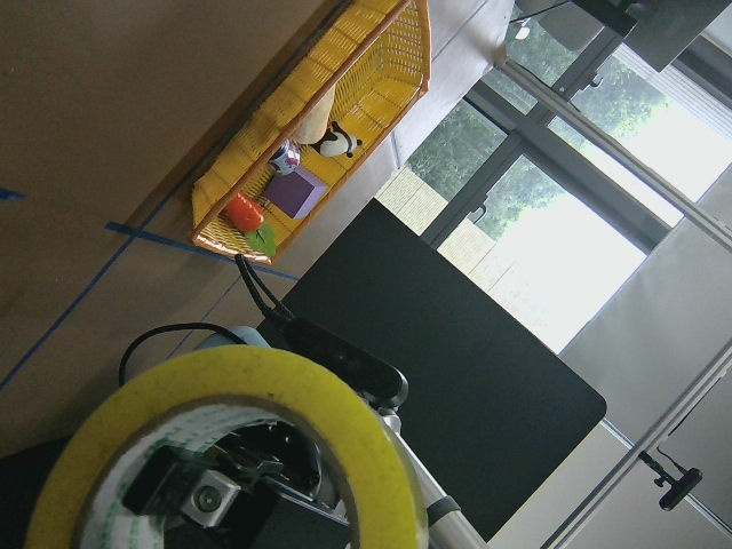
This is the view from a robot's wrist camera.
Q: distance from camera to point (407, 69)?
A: Its depth is about 0.813m.
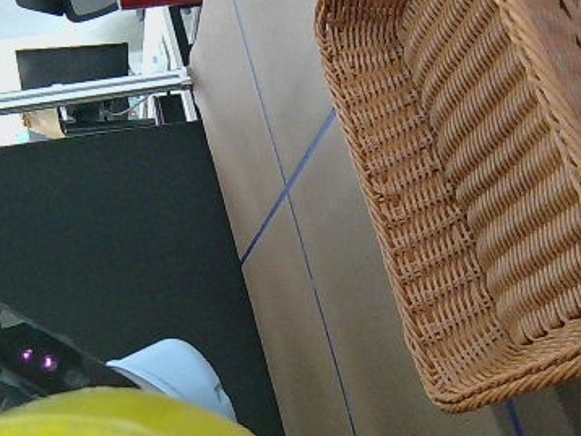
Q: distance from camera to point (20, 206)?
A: Its depth is about 1.417m.
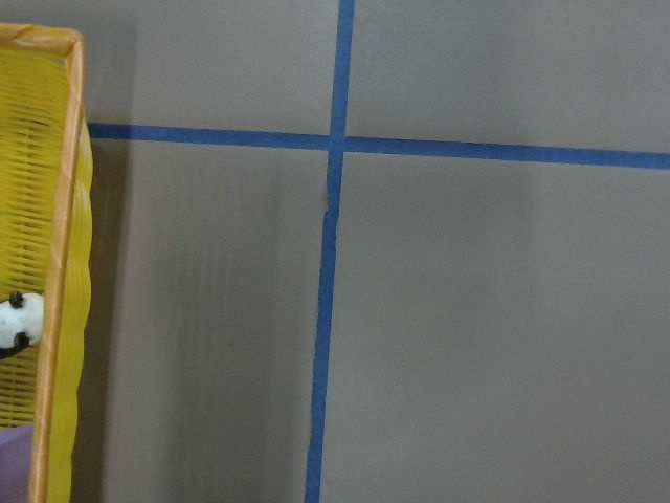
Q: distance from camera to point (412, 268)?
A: Its depth is about 0.322m.
